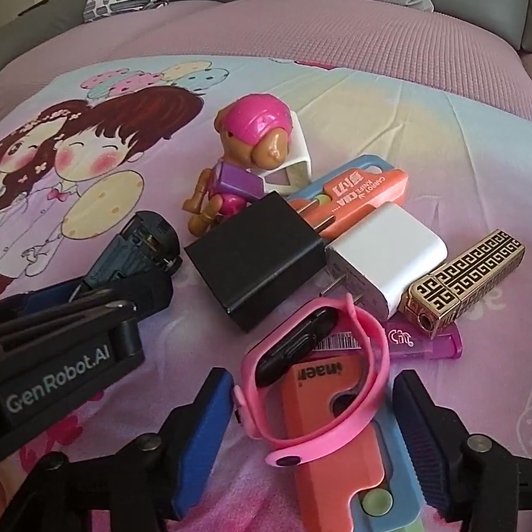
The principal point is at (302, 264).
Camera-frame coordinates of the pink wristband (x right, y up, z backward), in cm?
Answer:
(-0.2, -5.1, -9.9)
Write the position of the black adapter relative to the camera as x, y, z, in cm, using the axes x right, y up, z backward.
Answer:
(-2.1, 1.2, -14.1)
